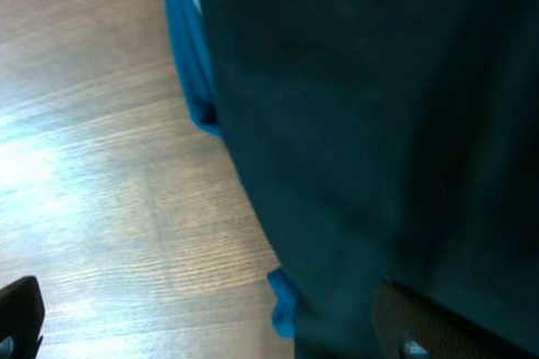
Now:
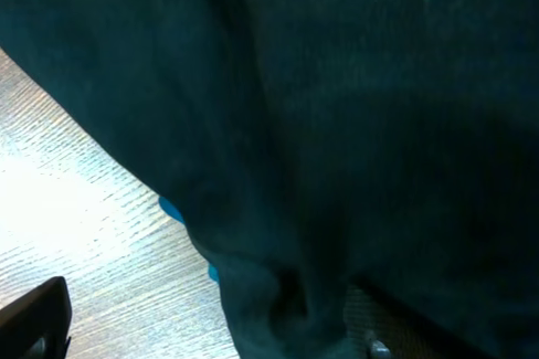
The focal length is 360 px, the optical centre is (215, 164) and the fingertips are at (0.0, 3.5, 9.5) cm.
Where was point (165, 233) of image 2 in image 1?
[247, 289]
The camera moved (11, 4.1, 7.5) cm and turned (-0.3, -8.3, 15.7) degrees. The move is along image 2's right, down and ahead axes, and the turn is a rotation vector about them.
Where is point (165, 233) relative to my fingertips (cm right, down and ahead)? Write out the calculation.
Same point in image 1: (247, 289)
Lens distortion: small
Without the rotation = (247, 289) rotated by (0.3, 8.3, -15.7) degrees = (334, 270)
Disparity in x = 334 − 165 = 169 px
Pixels from centre = 334 − 215 = 119 px
Depth = (focal length × move right − pixels from centre × move ahead) ÷ disparity = (360 × 11 − 119 × 7.5) ÷ 169 = (3960 − 892.5) ÷ 169 = 3067.5 ÷ 169 = 18.2 cm
Right of the camera = (x − centre x) × depth ÷ focal length = (165 − 215) × 18.2 ÷ 360 = -2.5 cm
Down from the camera = (y − centre y) × depth ÷ focal length = (233 − 164) × 18.2 ÷ 360 = 3.5 cm
Offset = (right, down, depth) − fingertips = (-2.5, 3.5, 18.2) − (0.0, 3.5, 9.5) = (-2.5, 0.0, 8.7) cm
Between the fingers? no
